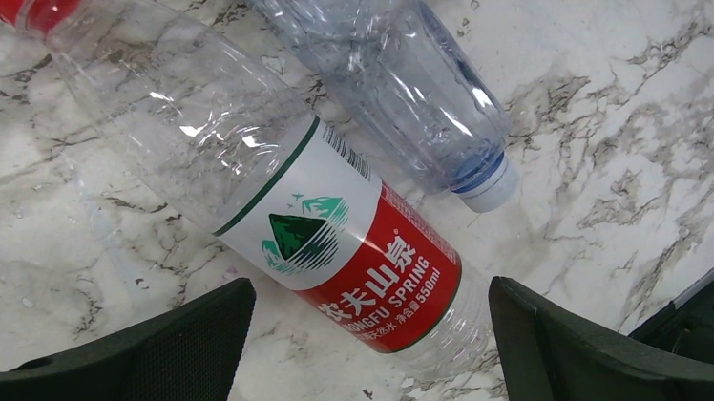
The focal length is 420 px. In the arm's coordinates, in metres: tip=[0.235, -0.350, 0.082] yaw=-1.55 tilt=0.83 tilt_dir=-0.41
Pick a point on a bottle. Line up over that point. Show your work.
Bottle: at (379, 48)
Spot straight below the gripper: (359, 279)
Offset right in the image ≈ 0.035 m
Offset up in the image ≈ 0.104 m
Image right, in the arm's axes = (cos(yaw), sin(yaw)) = (cos(-1.55), sin(-1.55)) = (0.021, -1.000)
Image up, in the arm's axes = (-sin(yaw), cos(yaw)) = (1.000, 0.021)
Move = offset right * image right + offset up * image up = 0.035 * (0.021, -1.000) + 0.104 * (1.000, 0.021) = (0.105, -0.033) m
Target = tip + move = (0.235, -0.350) + (0.105, -0.033) = (0.340, -0.383) m
Distance to move = sqrt(0.105^2 + (-0.033)^2) = 0.110 m
Lined up to begin with (within 0.02 m)? 0.110 >= 0.02, so no
